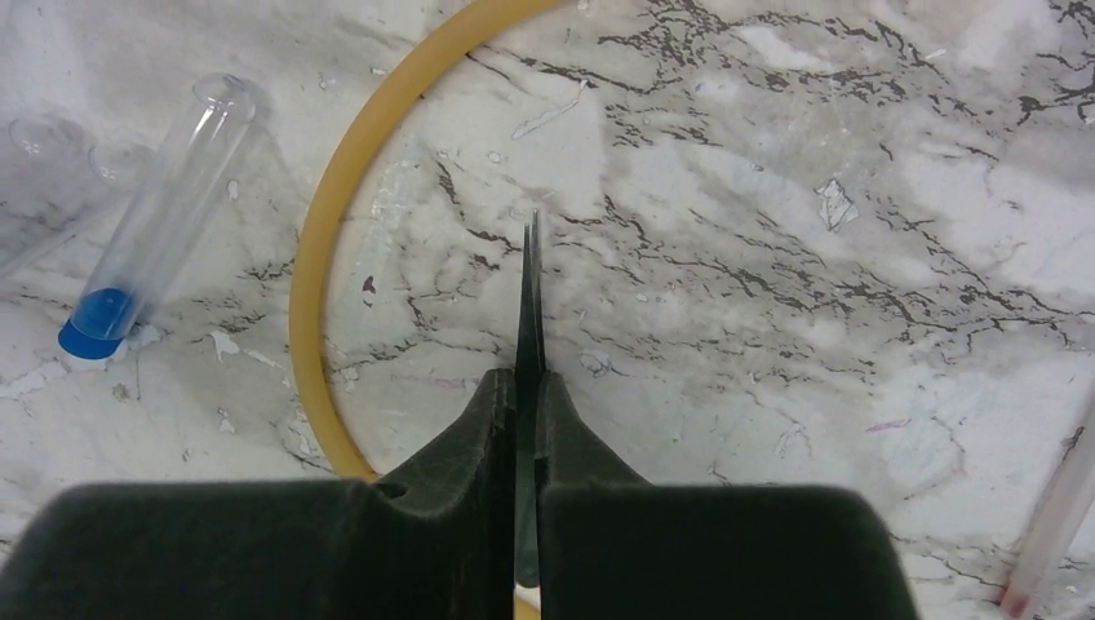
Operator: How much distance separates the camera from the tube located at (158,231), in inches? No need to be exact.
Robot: 5 in
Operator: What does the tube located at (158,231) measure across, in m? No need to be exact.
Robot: 0.02 m
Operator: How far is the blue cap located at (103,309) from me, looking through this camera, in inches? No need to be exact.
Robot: 6 in
